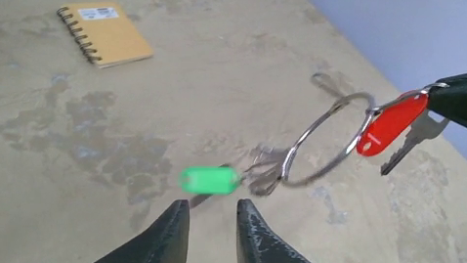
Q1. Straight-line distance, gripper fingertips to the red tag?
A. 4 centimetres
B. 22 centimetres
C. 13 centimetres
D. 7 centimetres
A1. C.

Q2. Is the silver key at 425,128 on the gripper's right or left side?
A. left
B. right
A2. B.

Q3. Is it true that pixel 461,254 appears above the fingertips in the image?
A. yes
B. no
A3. B.

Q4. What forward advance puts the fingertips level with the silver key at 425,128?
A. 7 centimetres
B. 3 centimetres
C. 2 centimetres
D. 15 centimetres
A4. A.

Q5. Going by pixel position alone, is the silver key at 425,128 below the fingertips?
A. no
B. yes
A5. A.

